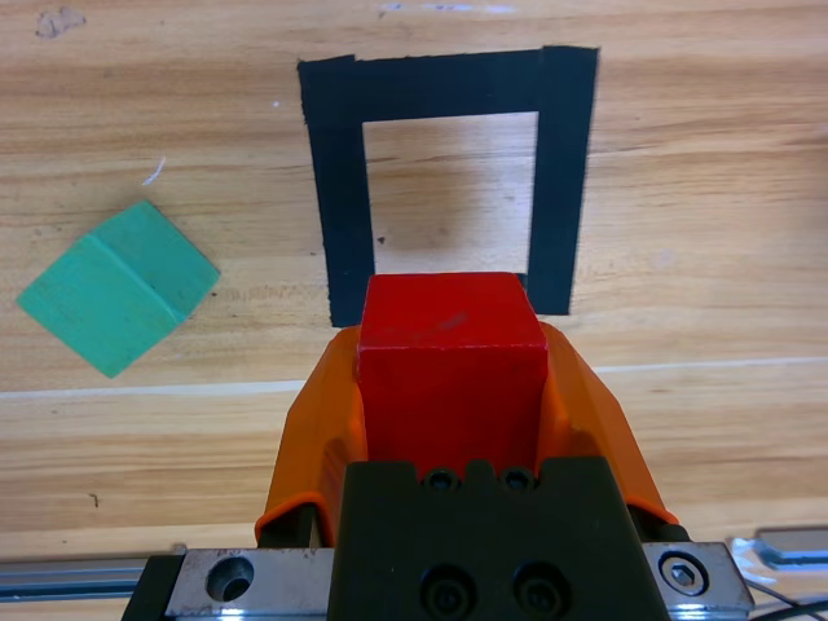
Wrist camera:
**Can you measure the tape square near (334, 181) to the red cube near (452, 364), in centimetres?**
11.0 centimetres

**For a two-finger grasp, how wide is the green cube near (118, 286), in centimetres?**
5.6 centimetres

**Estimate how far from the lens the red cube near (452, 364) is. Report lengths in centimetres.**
10.7 centimetres

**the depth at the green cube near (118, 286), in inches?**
6.5 inches

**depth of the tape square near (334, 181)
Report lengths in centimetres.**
19.1 centimetres

